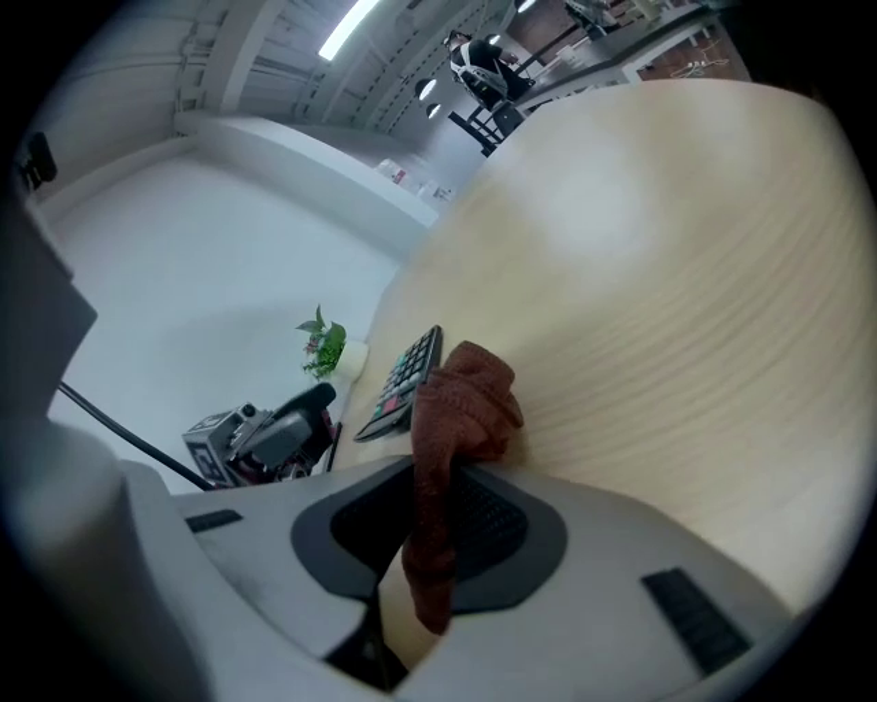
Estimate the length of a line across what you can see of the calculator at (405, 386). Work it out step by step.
Physical size ≈ 15.2 cm
Edges: (379, 436), (438, 326)
Apparent size = √((438 - 379)² + (436 - 326)²) = 125 px
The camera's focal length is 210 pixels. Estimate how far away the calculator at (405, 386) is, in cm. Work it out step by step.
Distance from the camera = focal length · physical size / apparent size = 210 · 15.2 / 125 = 25.5 cm
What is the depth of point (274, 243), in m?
0.724
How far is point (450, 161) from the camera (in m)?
4.093
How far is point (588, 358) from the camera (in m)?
0.105
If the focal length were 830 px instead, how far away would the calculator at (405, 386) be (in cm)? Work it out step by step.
Distance from the camera = focal length · physical size / apparent size = 830 · 15.2 / 125 = 100.9 cm
